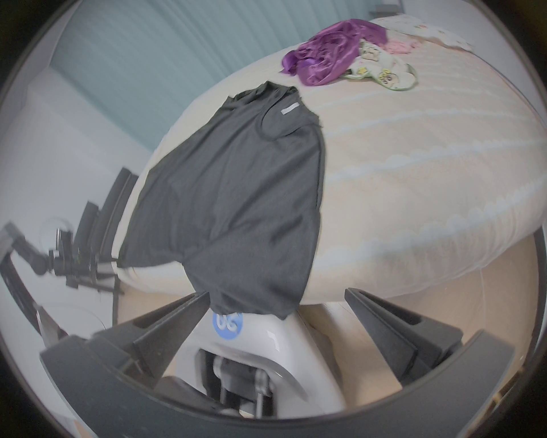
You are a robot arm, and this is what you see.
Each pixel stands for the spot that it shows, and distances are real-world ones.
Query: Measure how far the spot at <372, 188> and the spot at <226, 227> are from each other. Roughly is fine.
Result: It's about 16 cm.
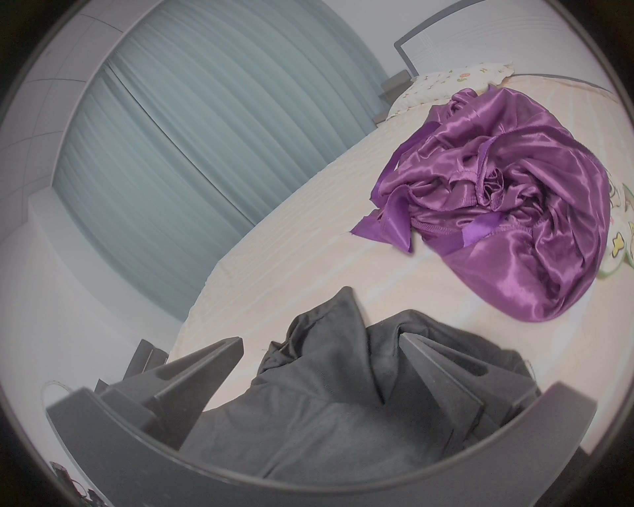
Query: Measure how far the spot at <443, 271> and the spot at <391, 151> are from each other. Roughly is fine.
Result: It's about 47 cm.
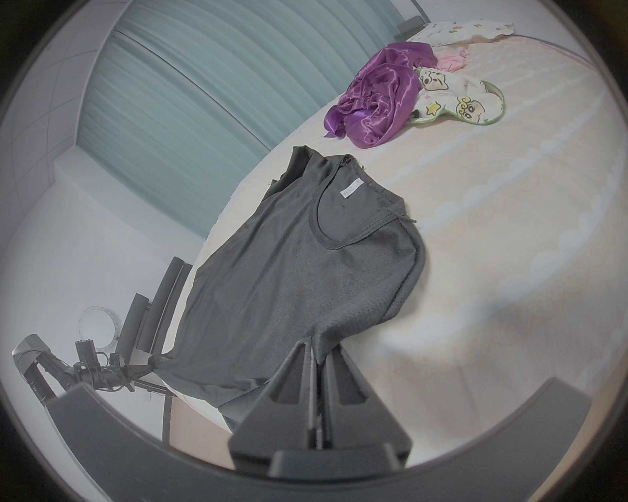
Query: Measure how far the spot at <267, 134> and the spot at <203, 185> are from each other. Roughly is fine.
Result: It's about 96 cm.
